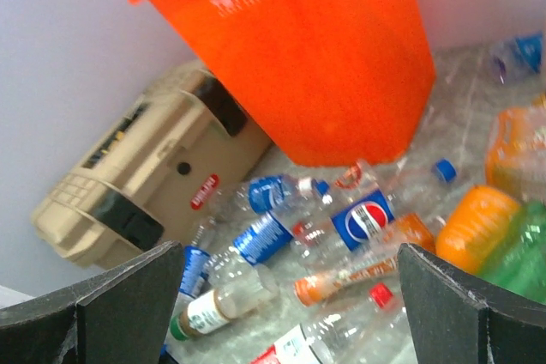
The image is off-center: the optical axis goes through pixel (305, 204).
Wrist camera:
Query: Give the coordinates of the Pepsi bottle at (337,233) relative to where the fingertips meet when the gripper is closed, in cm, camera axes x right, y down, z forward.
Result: (4.7, 1.9, 33.2)
